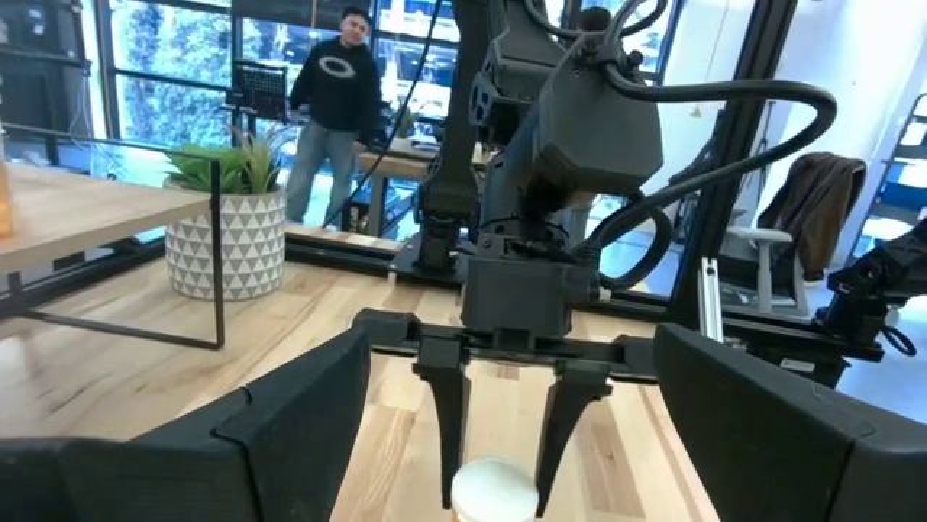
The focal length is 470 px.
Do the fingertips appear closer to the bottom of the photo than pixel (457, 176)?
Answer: yes
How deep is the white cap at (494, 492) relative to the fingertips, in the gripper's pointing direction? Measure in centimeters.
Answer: around 8.8 centimeters
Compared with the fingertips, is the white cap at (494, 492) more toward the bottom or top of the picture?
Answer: bottom
